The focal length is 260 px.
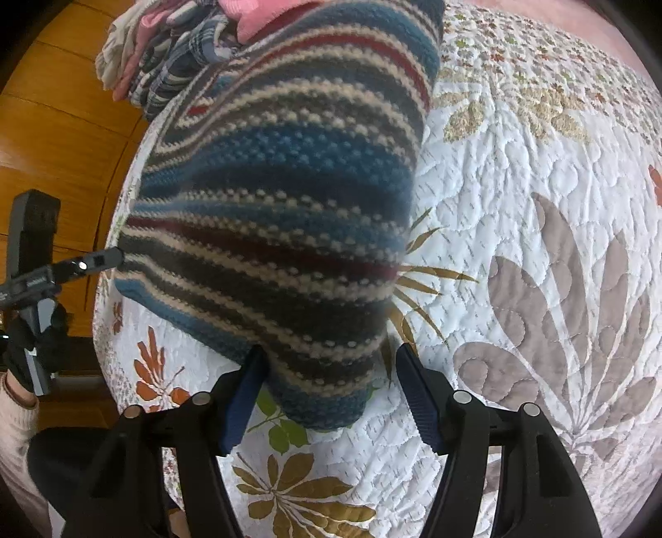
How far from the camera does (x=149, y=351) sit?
25.1cm

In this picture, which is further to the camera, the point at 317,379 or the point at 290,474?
the point at 290,474

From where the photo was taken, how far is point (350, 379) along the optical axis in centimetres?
10.8

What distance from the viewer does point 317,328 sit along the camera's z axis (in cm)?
9.9

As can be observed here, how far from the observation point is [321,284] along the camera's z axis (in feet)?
0.30

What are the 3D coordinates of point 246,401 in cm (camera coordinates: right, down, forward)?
(-3.4, 4.8, 8.9)

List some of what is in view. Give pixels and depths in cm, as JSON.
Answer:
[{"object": "puckered quilted cloth bedspread", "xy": [517, 174], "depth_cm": 10.5}]

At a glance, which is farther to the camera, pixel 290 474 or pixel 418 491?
pixel 290 474

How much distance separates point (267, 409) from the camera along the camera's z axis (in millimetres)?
157

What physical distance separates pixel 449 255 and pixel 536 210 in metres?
0.06

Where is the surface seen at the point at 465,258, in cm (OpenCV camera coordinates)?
(6.8, -1.2, 11.7)

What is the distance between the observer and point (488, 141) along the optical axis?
0.11 m

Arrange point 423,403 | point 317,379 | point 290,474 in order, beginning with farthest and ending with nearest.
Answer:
1. point 290,474
2. point 317,379
3. point 423,403

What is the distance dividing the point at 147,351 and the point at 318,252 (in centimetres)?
29.8

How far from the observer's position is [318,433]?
0.14 metres

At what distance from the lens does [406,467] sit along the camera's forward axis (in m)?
0.11

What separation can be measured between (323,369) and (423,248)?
3.08 inches

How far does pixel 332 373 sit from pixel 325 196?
0.235 feet
